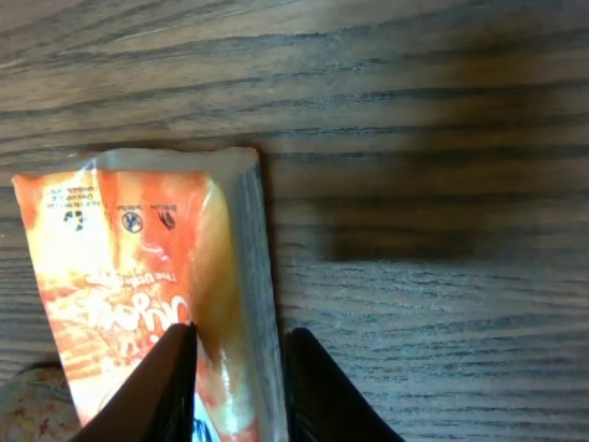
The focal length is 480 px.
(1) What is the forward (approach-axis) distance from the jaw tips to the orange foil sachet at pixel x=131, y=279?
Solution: 1.4 centimetres
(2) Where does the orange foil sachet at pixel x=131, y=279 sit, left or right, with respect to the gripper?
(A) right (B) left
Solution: (B) left
